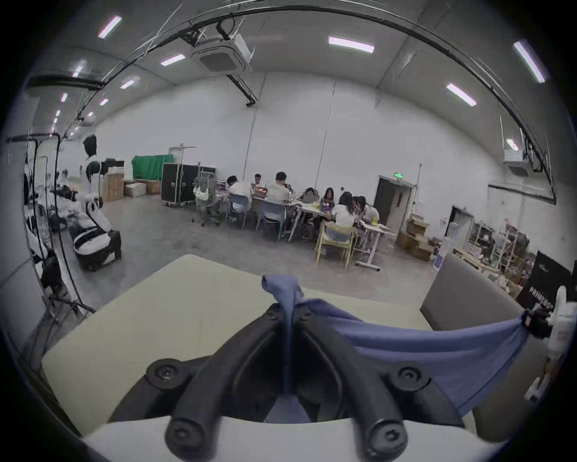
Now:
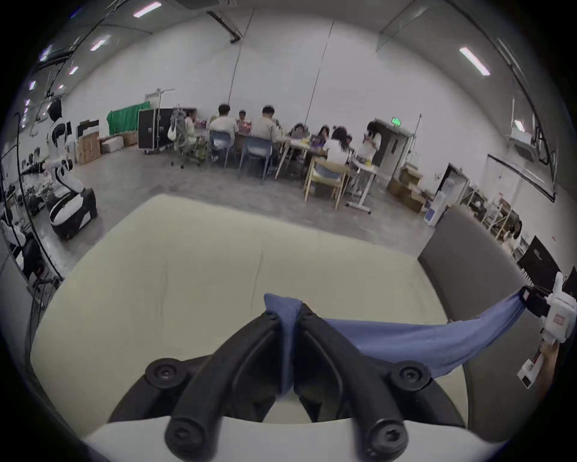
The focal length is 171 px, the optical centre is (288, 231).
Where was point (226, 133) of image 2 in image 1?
[244, 196]
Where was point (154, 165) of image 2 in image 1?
[175, 219]
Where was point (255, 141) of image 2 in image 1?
[270, 206]
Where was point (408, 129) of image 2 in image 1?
[410, 181]
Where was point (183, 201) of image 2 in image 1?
[211, 263]
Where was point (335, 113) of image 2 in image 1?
[342, 175]
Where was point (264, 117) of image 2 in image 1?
[278, 182]
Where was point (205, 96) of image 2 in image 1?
[224, 156]
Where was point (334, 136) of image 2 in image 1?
[340, 201]
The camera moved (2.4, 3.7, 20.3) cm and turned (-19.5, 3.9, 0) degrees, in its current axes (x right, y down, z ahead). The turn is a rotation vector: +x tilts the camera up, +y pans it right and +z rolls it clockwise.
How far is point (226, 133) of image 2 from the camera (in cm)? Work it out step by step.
Match in image 1: (244, 196)
Lens distortion: too large to triangulate
Depth ~ 254.7 cm
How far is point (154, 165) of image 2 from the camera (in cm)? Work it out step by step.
Match in image 1: (175, 219)
Lens distortion: too large to triangulate
Depth ~ 277.3 cm
